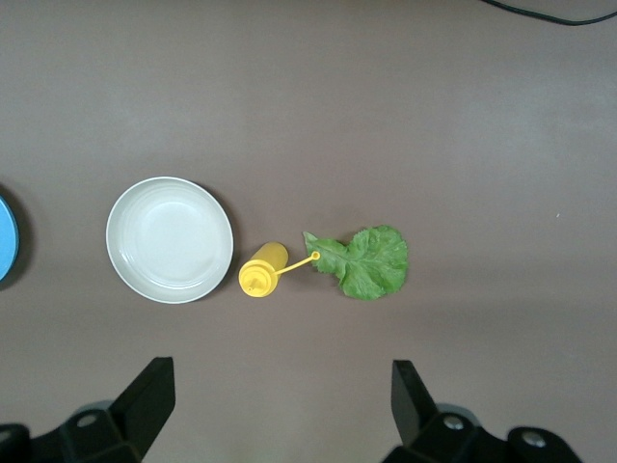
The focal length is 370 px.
Tell me the distance between the surface at (16, 232) and the surface at (201, 280). (in cm) No need to be exact. Say it as you would aloud. Answer: thirty centimetres
How much is the distance from the surface at (364, 141) to the surface at (241, 66)? (in cm) No need to be exact. Say it as you would aloud. Answer: twenty-one centimetres
please estimate depth for the surface at (16, 232)
(in cm) No need to be exact. Say it as you would aloud. Answer: fifty-eight centimetres
I'd like to know the distance between the surface at (411, 133) and the surface at (83, 346). (in cm) No need to be exact. Say it as you would aloud. Answer: sixty-four centimetres
Where along the depth axis is the surface at (104, 204), counting from the camera? (in cm) No need to be exact. Say it as you would aloud. Answer: fifty-nine centimetres
90 centimetres: is the surface at (411, 133) farther than that from the camera? (yes/no) Answer: no
